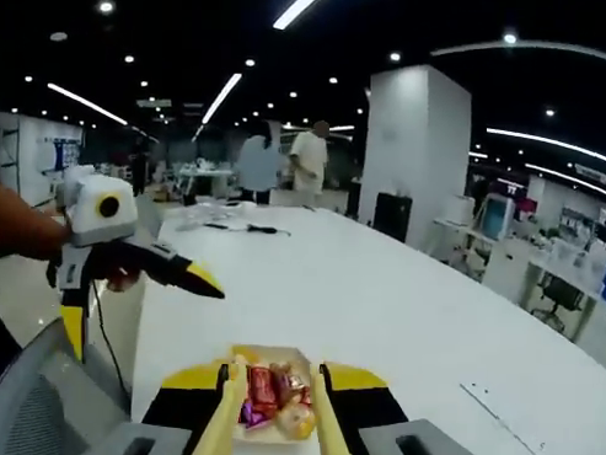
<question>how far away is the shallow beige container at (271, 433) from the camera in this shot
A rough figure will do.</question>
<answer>27 centimetres</answer>
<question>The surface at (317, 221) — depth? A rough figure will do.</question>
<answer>158 centimetres</answer>
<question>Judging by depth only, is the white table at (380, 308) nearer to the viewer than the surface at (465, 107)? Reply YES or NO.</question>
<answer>YES</answer>
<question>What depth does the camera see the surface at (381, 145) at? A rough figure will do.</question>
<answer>311 centimetres</answer>
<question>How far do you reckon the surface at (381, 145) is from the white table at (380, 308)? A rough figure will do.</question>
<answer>286 centimetres</answer>
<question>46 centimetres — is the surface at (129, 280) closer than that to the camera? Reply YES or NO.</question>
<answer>YES</answer>
